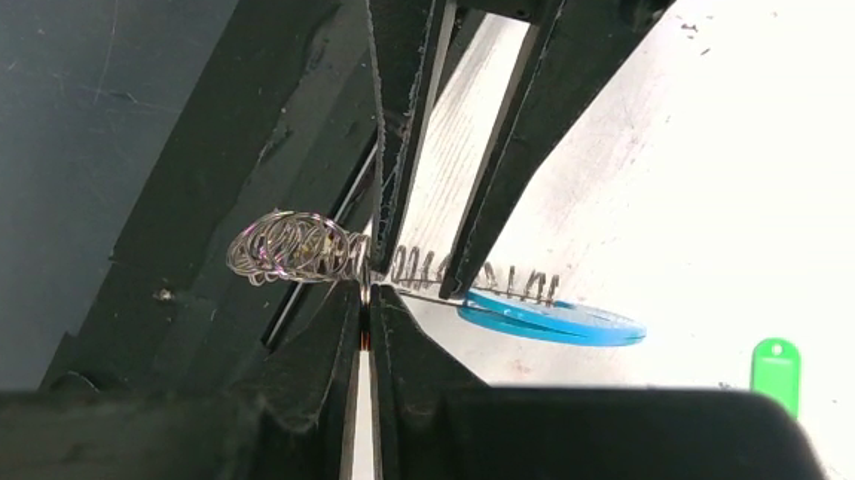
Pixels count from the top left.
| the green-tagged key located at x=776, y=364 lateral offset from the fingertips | Right: 21.8 cm. |
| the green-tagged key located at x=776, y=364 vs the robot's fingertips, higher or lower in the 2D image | Lower. |
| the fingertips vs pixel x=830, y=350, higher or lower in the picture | Higher. |
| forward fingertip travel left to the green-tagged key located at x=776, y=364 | 6.1 cm. |
